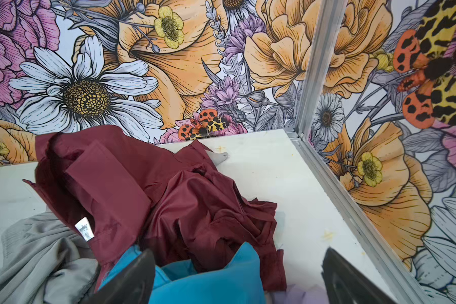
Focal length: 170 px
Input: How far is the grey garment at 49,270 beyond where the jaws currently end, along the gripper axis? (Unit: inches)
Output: Close to 2.6 inches.
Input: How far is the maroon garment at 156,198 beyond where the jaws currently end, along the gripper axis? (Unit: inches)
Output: Close to 5.1 inches.
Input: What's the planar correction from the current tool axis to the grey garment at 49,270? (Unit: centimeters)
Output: In the gripper's frame, pointing the fingers straight at the grey garment at 49,270 calls for a shift of 22.5 centimeters left and 11.3 centimeters down.
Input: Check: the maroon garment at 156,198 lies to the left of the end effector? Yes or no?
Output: yes
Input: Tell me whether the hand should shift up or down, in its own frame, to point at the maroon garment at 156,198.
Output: In gripper coordinates, pointing straight at the maroon garment at 156,198 requires the gripper to move down.
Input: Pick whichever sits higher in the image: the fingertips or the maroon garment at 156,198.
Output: The maroon garment at 156,198 is higher in the image.
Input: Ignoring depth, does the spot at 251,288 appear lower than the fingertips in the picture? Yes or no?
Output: Yes.
